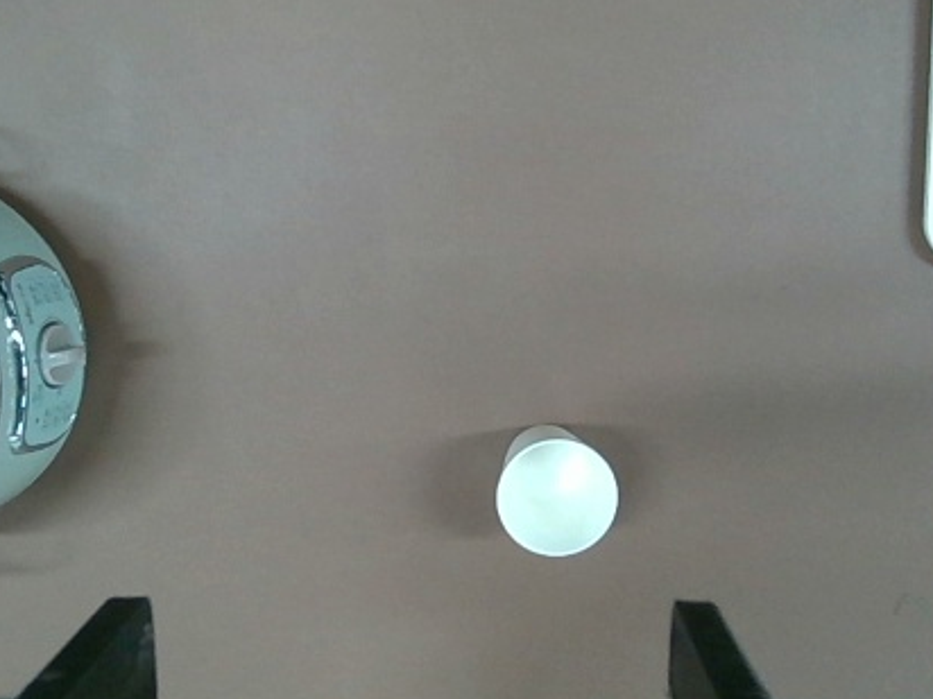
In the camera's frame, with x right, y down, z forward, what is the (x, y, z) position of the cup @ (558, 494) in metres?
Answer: 0.057, 0.110, 0.547
